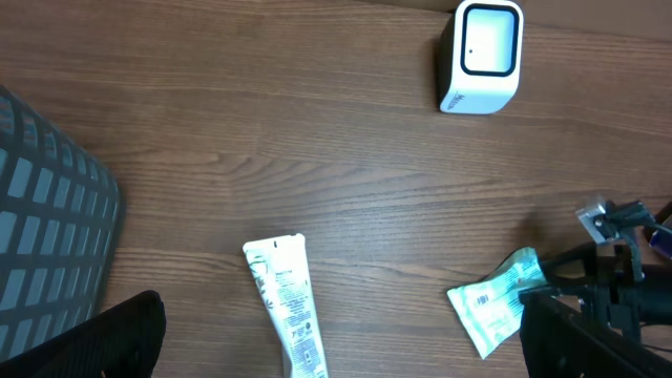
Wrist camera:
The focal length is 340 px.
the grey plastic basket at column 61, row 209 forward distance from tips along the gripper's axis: 0.16m
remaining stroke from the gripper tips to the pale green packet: 0.23m
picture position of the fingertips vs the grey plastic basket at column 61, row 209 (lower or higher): Lower
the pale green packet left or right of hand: Right
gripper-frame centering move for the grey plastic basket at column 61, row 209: Left: 0.22m, then down: 0.06m
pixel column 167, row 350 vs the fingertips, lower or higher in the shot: Lower
